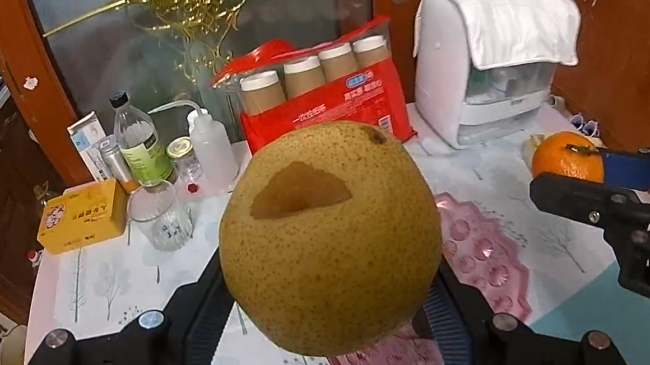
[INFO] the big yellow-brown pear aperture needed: 59 millimeters
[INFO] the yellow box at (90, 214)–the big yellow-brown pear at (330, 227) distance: 581 millimeters
